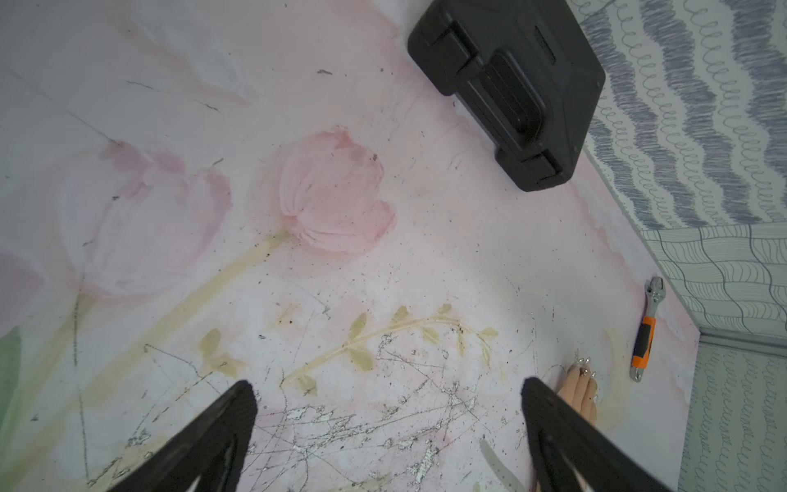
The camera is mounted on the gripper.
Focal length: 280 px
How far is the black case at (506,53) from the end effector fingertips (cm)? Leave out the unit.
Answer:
31.5
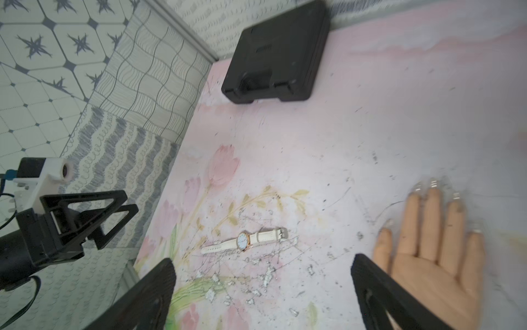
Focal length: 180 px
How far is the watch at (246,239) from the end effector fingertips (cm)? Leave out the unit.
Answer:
28.2
